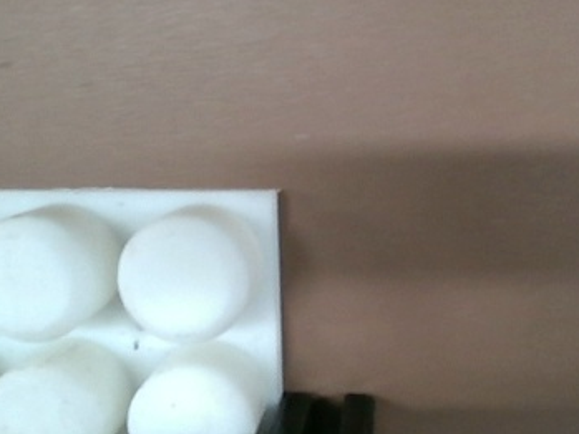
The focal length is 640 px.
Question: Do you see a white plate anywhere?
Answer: yes

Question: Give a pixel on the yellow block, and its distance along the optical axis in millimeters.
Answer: This photo doesn't show any yellow block.

